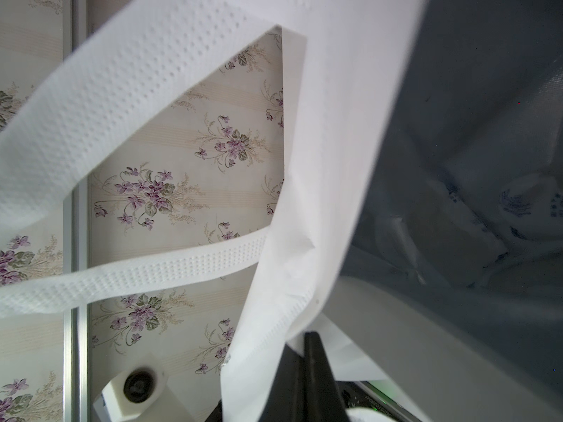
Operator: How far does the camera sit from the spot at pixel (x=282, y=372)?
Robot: 73 mm
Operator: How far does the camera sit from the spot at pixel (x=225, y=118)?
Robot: 567 mm
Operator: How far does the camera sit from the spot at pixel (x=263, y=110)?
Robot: 608 mm
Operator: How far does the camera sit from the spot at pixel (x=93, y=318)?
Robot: 449 mm
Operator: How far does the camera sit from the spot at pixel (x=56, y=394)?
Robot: 424 mm
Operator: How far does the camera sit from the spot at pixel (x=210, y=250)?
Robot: 123 mm
